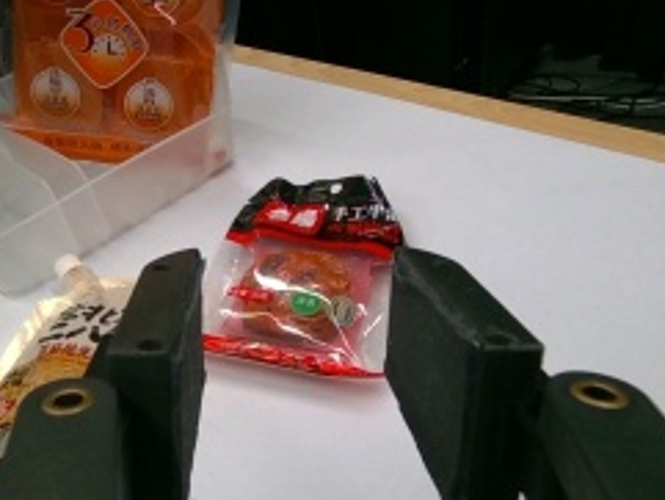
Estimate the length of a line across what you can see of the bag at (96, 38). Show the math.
Physical span ≈ 16.1 cm
Edge pixels: (10, 35), (231, 45)
Span in the image = √((231 - 10)² + (45 - 35)²) = 221 px
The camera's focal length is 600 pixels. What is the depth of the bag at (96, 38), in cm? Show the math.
Depth = focal length · physical span / span in the image = 600 · 16.1 / 221 = 43.7 cm
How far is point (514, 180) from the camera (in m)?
0.40
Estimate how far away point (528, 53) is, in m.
1.94
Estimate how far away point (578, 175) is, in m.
0.40
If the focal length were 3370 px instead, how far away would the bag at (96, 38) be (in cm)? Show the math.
Depth = focal length · physical span / span in the image = 3370 · 16.1 / 221 = 245.5 cm
